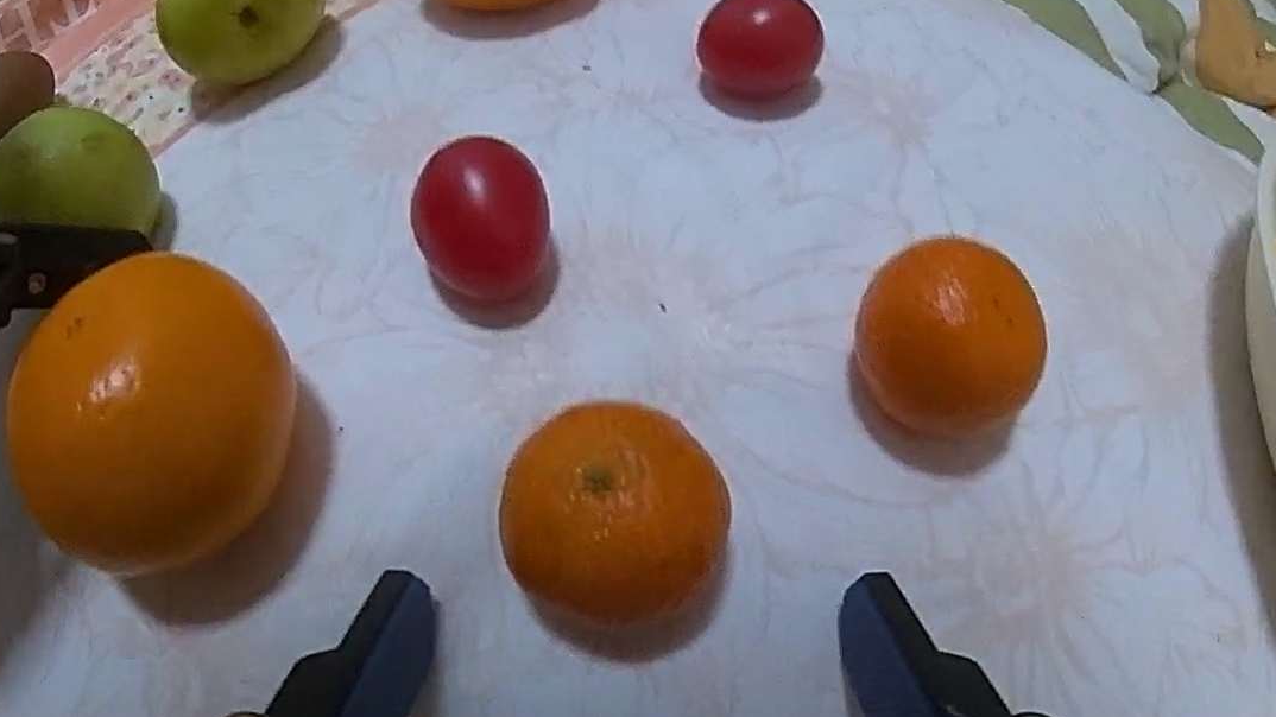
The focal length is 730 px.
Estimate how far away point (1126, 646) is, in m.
0.112
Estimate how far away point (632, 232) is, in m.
0.156
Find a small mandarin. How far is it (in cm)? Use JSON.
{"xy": [616, 514], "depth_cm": 9.8}
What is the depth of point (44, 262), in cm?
11.3
